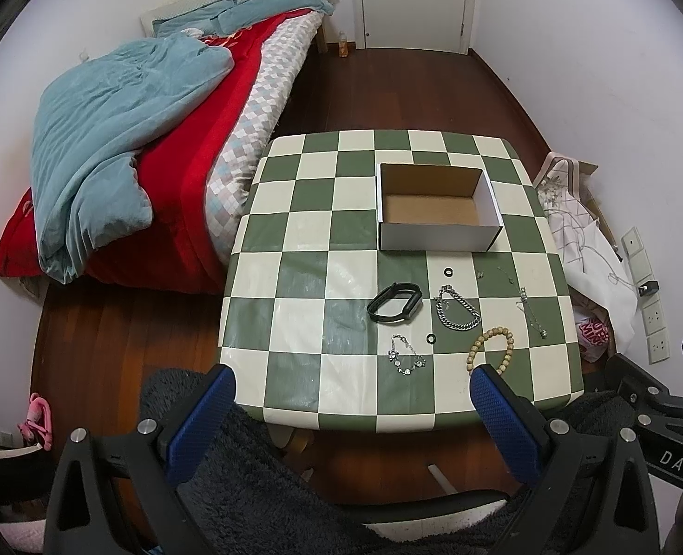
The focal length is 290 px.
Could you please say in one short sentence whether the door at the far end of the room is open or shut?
The door is shut.
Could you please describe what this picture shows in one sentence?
A robot gripper faces a checkered table holding an open box, a black wristband and several pieces of jewelry, in a bedroom with a bed on the left.
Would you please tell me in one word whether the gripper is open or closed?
Open
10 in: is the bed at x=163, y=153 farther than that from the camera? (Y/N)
Y
